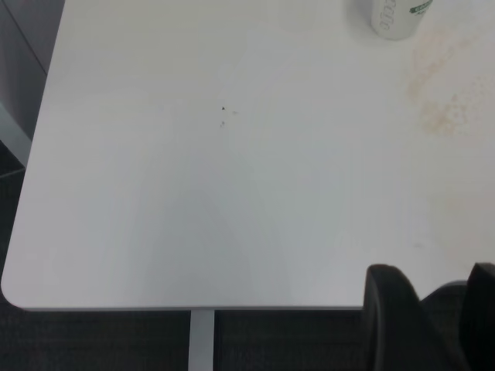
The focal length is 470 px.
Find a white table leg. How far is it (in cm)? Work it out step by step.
Pixel: (202, 332)
Endpoints: (189, 340), (212, 340)
Apparent size = 212 - 189 = 23 px
Real size ≈ 6.7 cm
Distance from the camera = focal length × real size / apparent size = 470 × 6.7 / 23 = 136.9 cm
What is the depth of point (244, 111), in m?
0.568
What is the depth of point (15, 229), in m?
0.506
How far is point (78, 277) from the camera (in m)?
0.482
